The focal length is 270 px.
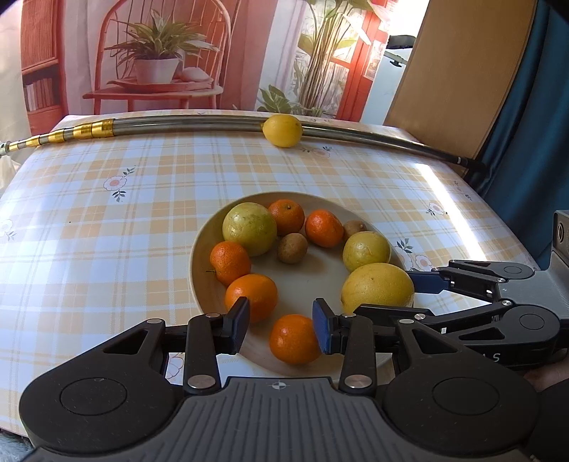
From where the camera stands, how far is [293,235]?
23.7cm

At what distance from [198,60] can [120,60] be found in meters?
0.25

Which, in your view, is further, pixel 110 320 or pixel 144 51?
pixel 144 51

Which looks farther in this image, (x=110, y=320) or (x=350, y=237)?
(x=350, y=237)

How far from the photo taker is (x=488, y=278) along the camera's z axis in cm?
16.1

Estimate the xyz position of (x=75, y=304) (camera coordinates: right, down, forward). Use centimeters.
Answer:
(-17.2, 5.4, 17.2)

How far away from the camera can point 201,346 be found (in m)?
0.08

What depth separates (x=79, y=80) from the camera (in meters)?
0.54

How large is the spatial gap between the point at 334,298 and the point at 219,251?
110 millimetres

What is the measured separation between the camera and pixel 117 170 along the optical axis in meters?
0.30

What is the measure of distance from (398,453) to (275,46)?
0.88 m

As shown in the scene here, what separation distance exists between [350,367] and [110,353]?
7.1 centimetres

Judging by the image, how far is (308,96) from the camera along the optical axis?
0.79 meters

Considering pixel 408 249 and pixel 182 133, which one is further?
pixel 182 133

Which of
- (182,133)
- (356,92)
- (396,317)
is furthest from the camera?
(356,92)

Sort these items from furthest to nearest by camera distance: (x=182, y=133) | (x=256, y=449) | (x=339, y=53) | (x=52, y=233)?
(x=339, y=53) → (x=182, y=133) → (x=52, y=233) → (x=256, y=449)

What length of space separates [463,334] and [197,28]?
85.7 centimetres

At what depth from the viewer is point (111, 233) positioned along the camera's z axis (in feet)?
0.76

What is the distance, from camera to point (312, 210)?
0.29m

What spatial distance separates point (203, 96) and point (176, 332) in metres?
0.83

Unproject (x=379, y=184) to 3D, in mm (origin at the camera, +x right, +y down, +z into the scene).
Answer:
(162, -89, 401)

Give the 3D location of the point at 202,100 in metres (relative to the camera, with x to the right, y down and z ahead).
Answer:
(-0.242, -0.445, 0.736)

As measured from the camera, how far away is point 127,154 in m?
0.33
